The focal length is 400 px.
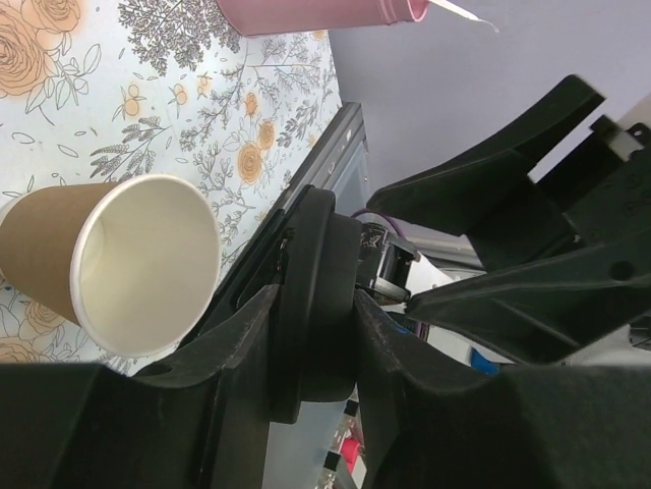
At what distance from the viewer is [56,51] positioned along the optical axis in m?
0.221

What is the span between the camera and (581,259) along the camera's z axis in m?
0.157

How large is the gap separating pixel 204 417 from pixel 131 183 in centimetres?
14.0

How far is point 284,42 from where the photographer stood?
42.3 cm

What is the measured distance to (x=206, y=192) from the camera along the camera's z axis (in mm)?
349

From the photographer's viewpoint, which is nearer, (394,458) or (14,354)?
(394,458)

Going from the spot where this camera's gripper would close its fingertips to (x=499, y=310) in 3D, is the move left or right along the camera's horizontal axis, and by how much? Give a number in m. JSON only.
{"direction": "right", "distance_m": 0.080}

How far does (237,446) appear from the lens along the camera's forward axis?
8.5 centimetres

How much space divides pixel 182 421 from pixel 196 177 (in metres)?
0.306

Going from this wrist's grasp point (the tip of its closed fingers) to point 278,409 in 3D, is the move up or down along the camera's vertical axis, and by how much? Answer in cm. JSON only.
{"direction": "down", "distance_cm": 3.0}

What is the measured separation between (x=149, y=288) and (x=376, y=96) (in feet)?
1.620

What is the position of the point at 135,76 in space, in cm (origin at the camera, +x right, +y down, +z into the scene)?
(-12.3, -11.6, 26.8)

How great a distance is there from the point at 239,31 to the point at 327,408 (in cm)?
59.9

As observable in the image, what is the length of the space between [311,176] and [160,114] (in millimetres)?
258

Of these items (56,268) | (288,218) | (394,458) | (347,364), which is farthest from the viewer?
(288,218)

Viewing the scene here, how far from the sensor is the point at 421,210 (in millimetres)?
221

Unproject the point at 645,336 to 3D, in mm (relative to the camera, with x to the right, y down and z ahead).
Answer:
(241, 65, 290)

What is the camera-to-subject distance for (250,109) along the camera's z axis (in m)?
0.387

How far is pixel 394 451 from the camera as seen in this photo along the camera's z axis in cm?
7.4

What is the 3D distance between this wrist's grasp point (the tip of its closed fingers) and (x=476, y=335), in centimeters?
8.2

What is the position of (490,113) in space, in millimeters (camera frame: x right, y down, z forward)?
(242, -188, 554)

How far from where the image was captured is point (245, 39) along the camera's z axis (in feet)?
1.195

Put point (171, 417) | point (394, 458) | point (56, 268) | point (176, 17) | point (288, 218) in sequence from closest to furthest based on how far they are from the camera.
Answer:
point (171, 417) < point (394, 458) < point (56, 268) < point (176, 17) < point (288, 218)

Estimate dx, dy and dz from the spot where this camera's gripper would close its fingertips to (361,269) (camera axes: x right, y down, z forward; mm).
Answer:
(45, 3, 244)

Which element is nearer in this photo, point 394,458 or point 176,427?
point 176,427

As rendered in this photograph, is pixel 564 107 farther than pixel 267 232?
No

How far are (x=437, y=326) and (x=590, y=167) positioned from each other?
121 mm
